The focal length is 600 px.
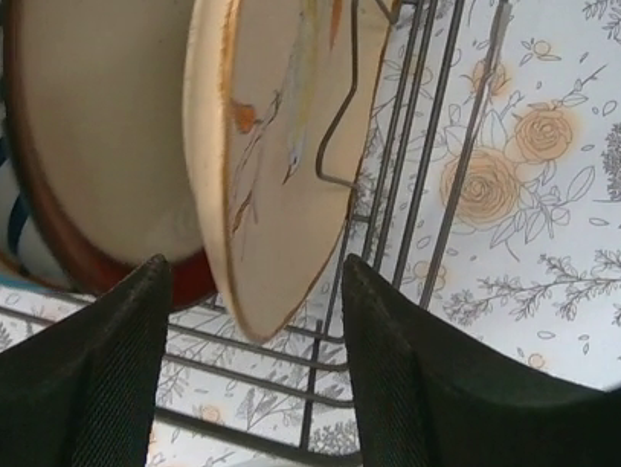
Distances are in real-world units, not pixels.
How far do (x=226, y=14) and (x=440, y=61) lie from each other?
203 mm

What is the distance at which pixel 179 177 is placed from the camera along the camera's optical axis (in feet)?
0.692

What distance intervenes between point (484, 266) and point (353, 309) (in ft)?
0.666

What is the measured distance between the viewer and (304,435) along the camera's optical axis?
1.084ft

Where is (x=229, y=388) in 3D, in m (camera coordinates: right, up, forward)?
(-0.045, -0.085, 0.335)

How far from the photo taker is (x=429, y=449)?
0.074 m

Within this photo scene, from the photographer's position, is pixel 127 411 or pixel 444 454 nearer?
pixel 444 454

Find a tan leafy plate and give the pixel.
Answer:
(298,46)

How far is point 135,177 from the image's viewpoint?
0.621ft

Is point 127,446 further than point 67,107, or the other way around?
point 67,107

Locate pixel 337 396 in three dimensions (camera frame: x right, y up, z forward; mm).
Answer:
(14, -86, 329)

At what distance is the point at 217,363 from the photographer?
1.098 ft

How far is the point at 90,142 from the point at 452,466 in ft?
0.461

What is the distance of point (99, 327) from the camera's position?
9.4 cm

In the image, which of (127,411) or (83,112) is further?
(83,112)

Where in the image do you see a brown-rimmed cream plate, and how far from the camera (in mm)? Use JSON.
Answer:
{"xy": [115, 46], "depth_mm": 170}

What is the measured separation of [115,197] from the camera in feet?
0.602

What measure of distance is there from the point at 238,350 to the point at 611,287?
19.3 cm

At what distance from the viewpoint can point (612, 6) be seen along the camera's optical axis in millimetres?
301
